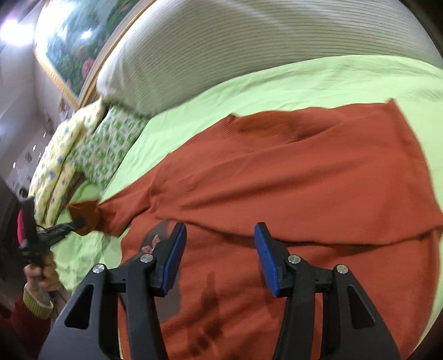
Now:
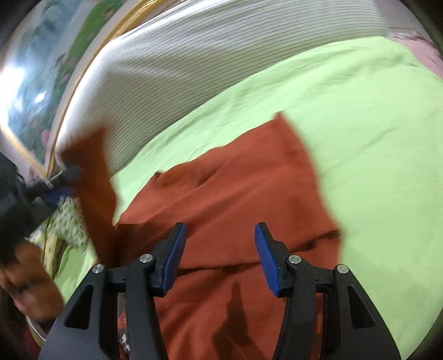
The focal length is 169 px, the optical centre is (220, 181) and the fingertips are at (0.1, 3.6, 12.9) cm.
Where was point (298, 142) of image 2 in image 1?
[411, 133]
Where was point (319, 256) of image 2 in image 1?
[425, 249]
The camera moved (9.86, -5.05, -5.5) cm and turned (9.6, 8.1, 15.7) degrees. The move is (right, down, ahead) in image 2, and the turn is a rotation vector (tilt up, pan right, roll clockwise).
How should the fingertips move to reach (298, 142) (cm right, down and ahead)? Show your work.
Same point in image 1: (411, 133)
Lens distortion: too large to triangulate
Estimated depth ≈ 19.3 cm
Right of the camera ≈ 9.9 cm
Down from the camera ≈ -4.9 cm
Offset = (right, down, depth) − fingertips = (9.9, -4.9, 19.3) − (0.1, 3.6, 12.9) = (9.8, -8.5, 6.4) cm
Would closing now pinch that exact spot? no
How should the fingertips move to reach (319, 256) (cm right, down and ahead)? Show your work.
Same point in image 1: (425, 249)
Lens distortion: too large to triangulate
Estimated depth ≈ 11.8 cm
Right of the camera ≈ 8.6 cm
Down from the camera ≈ 6.5 cm
Offset = (right, down, depth) − fingertips = (8.6, 6.5, 11.8) − (0.1, 3.6, 12.9) = (8.5, 2.9, -1.1) cm
Would closing now pinch that exact spot? no
